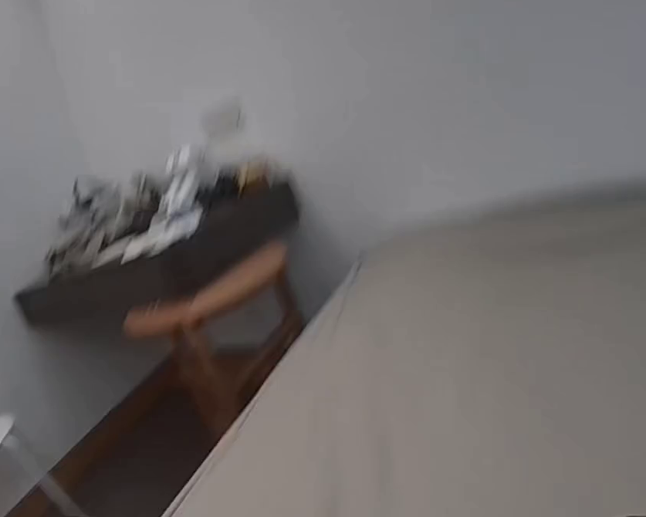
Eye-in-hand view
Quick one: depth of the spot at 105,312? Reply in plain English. About 1.16 metres.
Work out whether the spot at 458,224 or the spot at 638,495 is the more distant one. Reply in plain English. It would be the spot at 458,224.
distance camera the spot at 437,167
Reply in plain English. Close to 1.24 metres.
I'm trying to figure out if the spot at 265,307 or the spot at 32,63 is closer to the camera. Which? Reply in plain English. I'd say the spot at 265,307.
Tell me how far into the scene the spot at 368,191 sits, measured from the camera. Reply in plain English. 1.35 metres, roughly.
